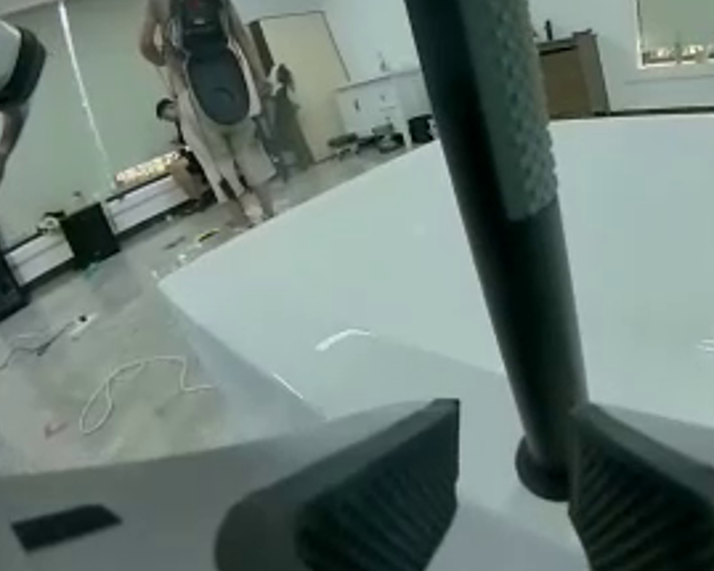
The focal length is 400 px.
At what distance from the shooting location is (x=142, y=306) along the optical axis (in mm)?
2692

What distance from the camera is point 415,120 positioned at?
4518mm

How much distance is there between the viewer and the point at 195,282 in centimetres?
65.0

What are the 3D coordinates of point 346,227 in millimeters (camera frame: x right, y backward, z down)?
(-20, -714, -101)

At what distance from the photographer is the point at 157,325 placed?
233.7 cm

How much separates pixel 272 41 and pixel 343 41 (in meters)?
1.01

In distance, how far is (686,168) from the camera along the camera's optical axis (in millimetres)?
537

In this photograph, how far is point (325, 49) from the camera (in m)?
5.25

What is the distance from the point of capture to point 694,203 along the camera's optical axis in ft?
1.74

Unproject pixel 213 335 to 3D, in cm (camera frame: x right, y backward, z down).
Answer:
(-17.1, -50.6, 6.2)

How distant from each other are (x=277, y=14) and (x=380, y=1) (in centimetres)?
164.7

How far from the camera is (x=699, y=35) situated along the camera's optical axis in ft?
6.96

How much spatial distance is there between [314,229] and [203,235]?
10.839 feet

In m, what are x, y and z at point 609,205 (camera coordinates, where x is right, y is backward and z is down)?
(0.479, -0.653, -0.143)

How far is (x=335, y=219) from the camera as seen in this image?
0.75 meters
